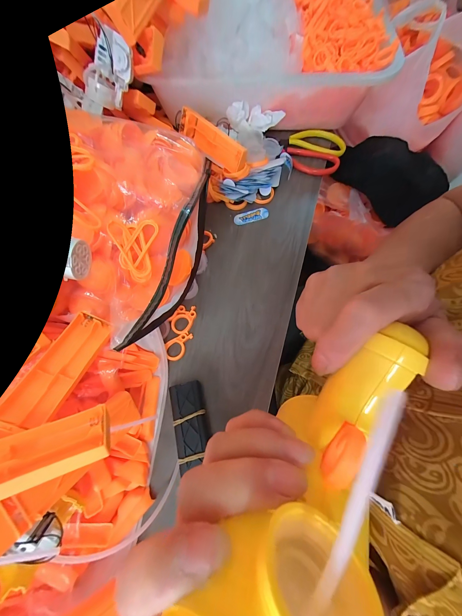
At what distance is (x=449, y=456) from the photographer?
0.408 ft

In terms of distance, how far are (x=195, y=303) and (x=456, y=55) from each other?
780 mm

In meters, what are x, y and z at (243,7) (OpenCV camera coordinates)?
(0.015, -0.377, 0.288)

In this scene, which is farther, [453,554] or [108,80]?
[108,80]

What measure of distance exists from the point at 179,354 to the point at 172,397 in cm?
4.8

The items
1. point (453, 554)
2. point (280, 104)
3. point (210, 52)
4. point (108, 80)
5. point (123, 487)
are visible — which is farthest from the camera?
point (280, 104)

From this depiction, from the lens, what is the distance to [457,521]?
0.111 metres

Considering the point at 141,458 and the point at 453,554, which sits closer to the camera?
the point at 453,554

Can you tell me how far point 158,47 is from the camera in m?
0.243

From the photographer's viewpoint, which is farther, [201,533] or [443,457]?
[443,457]

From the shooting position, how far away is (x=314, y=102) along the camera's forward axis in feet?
1.092

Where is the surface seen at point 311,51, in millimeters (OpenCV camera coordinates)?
(111, -354, 316)

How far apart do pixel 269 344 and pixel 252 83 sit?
0.342m

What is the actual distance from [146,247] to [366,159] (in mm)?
509

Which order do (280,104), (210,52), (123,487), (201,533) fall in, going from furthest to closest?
(280,104) > (210,52) > (123,487) > (201,533)

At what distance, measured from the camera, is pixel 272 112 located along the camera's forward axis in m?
0.336

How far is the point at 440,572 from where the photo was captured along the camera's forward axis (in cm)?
10.9

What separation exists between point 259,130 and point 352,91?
0.130 meters

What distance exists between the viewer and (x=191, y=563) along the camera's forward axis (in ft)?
0.217

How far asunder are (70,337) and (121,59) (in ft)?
0.981

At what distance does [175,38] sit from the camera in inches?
11.24

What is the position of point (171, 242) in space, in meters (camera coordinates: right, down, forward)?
(-0.058, -0.063, 0.222)

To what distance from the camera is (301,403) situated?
0.145m
